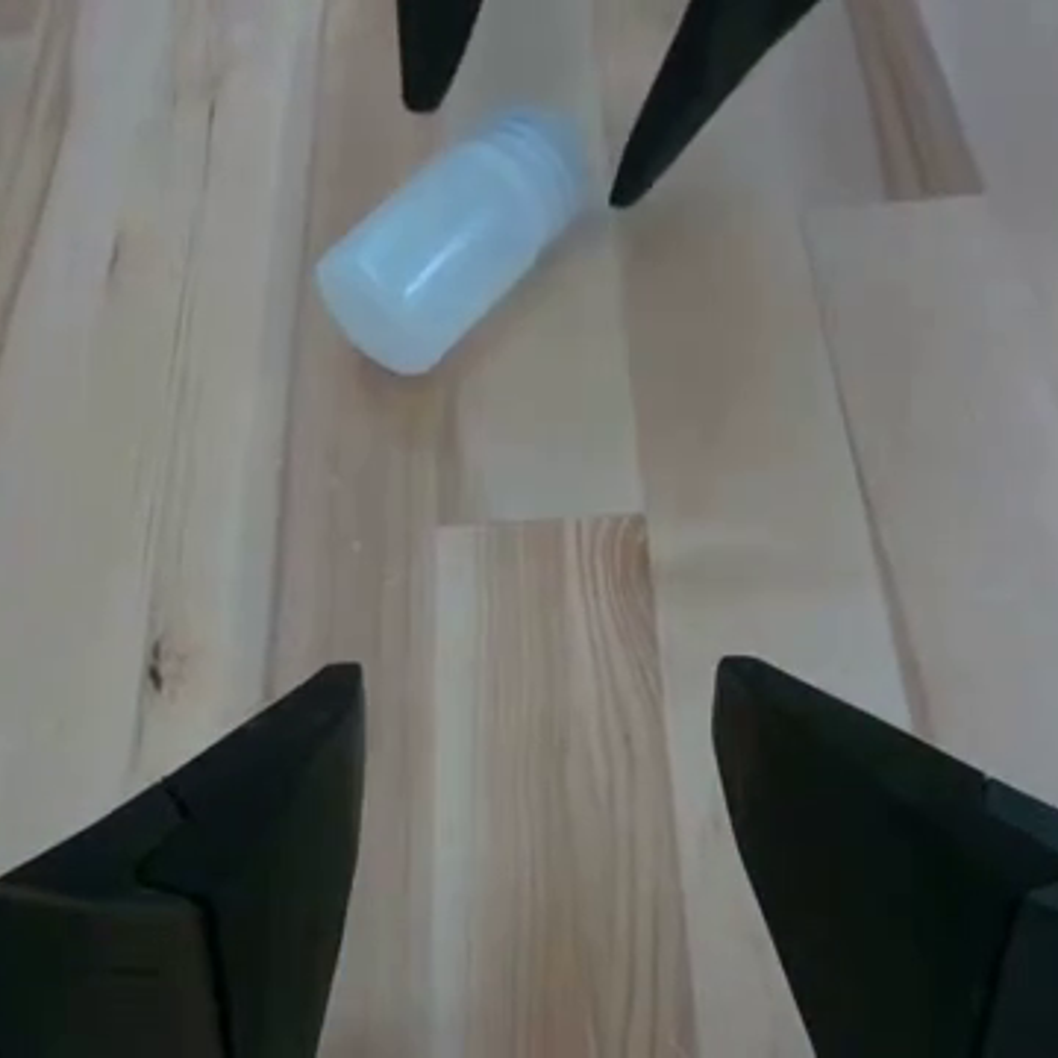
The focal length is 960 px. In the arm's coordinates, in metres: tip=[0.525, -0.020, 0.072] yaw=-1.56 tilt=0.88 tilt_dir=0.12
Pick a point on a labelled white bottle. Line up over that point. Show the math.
Labelled white bottle: pixel (424, 265)
Going straight down, the gripper lands at: (559, 845)
Gap right in the image ≈ -0.021 m
Gap up in the image ≈ 0.113 m
Image right, in the arm's axes = (cos(yaw), sin(yaw)) = (cos(-1.56), sin(-1.56)) = (0.011, -1.000)
Image up, in the arm's axes = (-sin(yaw), cos(yaw)) = (1.000, 0.011)
Move = gap right · image right + gap up · image up = -0.021 · (0.011, -1.000) + 0.113 · (1.000, 0.011) = (0.113, 0.022) m
Target = tip + move = (0.525, -0.020) + (0.113, 0.022) = (0.638, 0.002) m
Length of the move = √(0.113² + 0.022²) = 0.115 m
Lined up before the move (within 0.02 m)? 0.115 ≥ 0.02, so no
